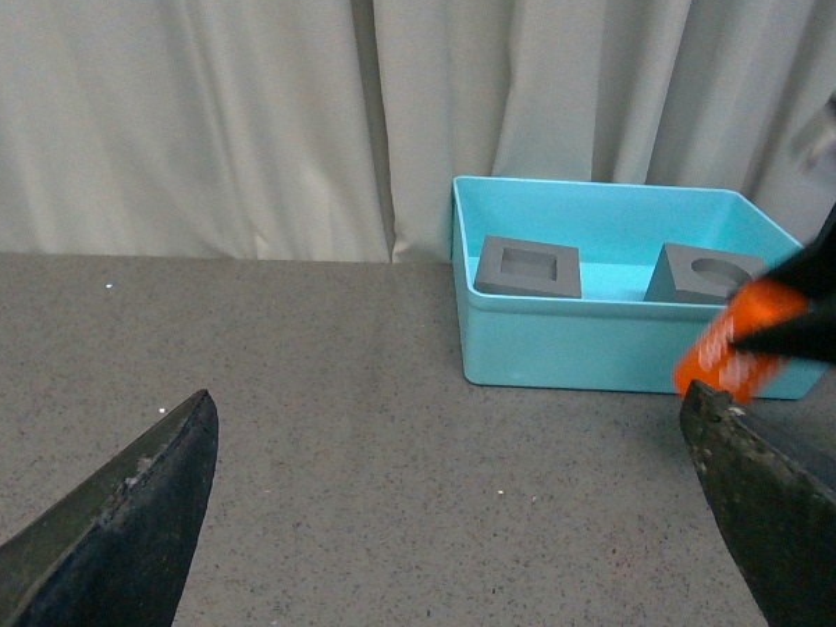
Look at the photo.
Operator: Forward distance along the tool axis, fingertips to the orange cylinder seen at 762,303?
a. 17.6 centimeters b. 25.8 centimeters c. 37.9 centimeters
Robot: a. 17.6 centimeters
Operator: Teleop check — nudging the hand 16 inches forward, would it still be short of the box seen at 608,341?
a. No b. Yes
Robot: a. No
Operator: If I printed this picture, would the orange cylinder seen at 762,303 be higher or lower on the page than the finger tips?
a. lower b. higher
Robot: b. higher
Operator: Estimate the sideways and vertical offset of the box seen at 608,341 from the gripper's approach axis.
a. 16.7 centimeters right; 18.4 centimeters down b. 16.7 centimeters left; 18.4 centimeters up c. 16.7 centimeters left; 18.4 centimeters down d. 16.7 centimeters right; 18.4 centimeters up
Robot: a. 16.7 centimeters right; 18.4 centimeters down
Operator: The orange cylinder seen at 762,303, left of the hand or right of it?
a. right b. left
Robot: a. right
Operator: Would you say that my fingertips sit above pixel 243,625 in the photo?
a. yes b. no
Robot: a. yes
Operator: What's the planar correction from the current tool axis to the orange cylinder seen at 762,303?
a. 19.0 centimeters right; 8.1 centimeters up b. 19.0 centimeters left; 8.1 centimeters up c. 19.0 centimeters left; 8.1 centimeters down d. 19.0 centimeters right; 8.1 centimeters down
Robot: d. 19.0 centimeters right; 8.1 centimeters down
